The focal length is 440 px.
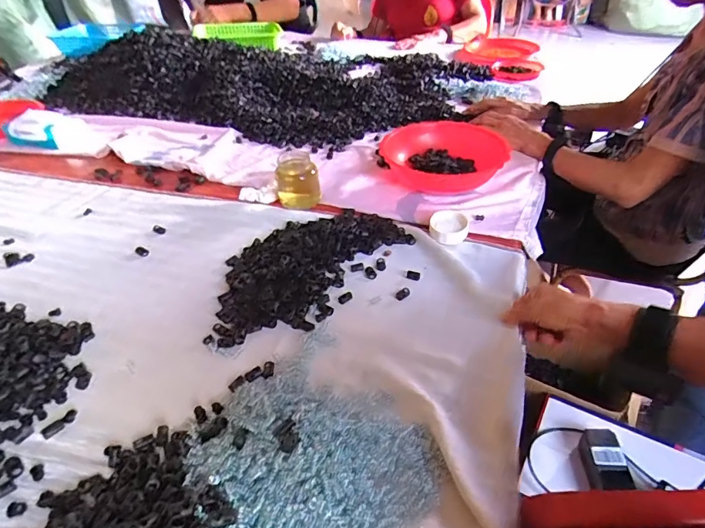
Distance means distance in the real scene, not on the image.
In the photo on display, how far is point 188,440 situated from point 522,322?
1.267 feet

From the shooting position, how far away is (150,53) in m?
1.22

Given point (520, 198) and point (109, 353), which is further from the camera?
point (520, 198)

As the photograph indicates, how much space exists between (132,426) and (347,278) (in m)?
0.31

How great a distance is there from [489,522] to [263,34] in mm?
1492

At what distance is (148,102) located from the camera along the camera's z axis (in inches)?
45.99

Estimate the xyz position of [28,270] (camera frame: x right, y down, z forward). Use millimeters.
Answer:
(-481, 10, 711)

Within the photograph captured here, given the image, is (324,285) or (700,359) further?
(324,285)

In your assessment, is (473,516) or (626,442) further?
(626,442)

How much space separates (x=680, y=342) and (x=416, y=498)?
299 mm

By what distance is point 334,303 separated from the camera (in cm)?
60.9

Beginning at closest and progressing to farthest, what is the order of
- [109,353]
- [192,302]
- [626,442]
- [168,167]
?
1. [109,353]
2. [192,302]
3. [626,442]
4. [168,167]

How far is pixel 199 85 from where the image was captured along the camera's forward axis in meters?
1.17

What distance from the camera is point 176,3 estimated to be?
2308mm

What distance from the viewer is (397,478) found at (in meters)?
0.42

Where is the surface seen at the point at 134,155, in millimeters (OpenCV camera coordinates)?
(-463, -232, 996)

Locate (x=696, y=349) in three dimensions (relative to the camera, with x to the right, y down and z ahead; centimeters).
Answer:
(33.4, 8.3, 39.6)

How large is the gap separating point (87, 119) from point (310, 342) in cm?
89.1

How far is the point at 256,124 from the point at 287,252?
49.3 centimetres

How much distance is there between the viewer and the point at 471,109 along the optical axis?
3.400 feet

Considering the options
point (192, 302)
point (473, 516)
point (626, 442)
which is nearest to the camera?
point (473, 516)

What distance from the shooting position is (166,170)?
926 mm

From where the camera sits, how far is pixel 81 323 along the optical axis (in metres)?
0.61
